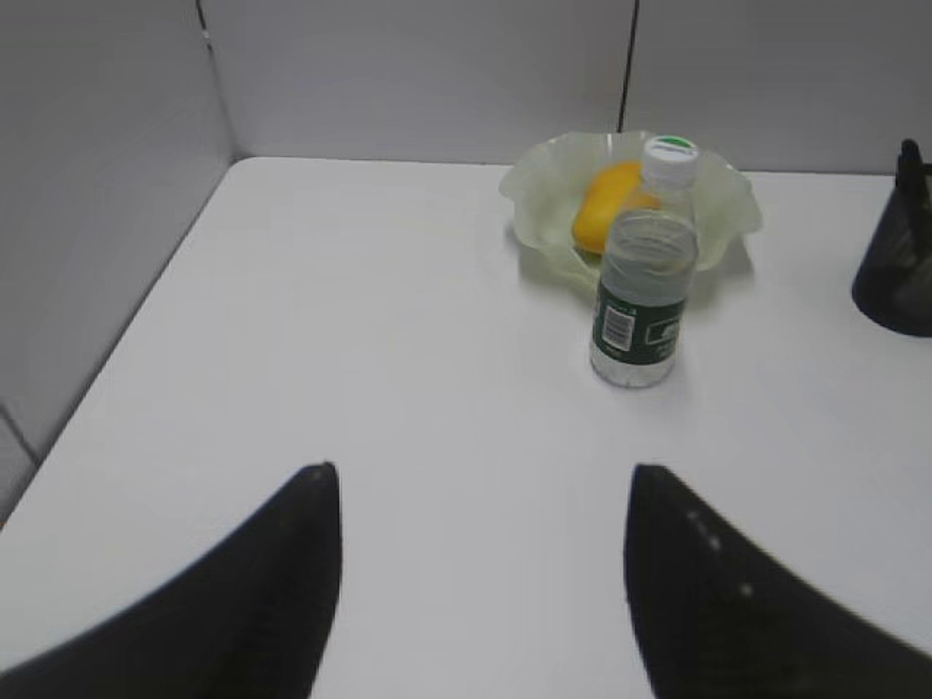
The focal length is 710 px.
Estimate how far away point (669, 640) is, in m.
0.098
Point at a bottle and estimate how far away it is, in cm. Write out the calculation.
Position in the image: (651, 251)
Edges: (604, 251), (694, 271)
Apparent span = √((694 - 604)² + (271 - 251)²) = 92 px
Real span ≈ 5.6 cm
Distance from the camera = focal length · real span / apparent span = 710 · 5.6 / 92 = 43.2 cm
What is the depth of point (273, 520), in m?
0.096
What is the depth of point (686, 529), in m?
0.094
